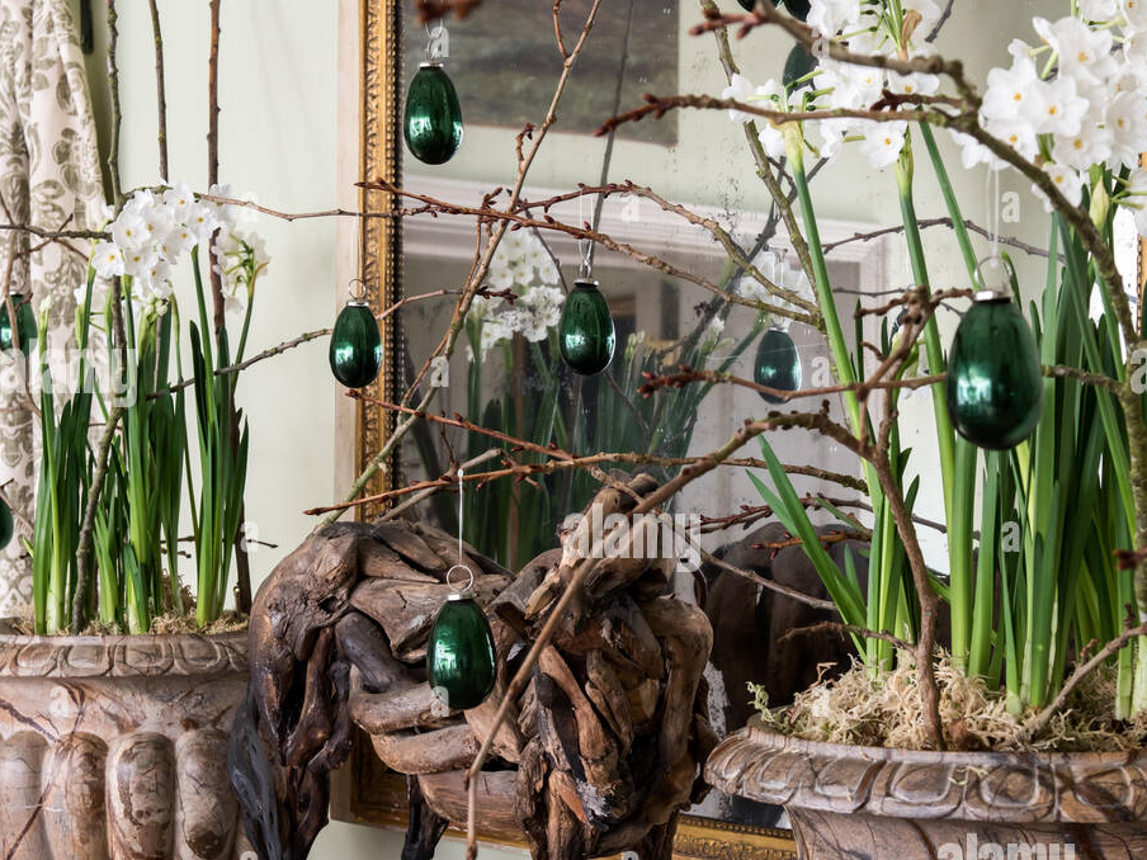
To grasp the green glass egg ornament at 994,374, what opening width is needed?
0.035 m
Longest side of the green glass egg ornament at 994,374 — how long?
0.060 m
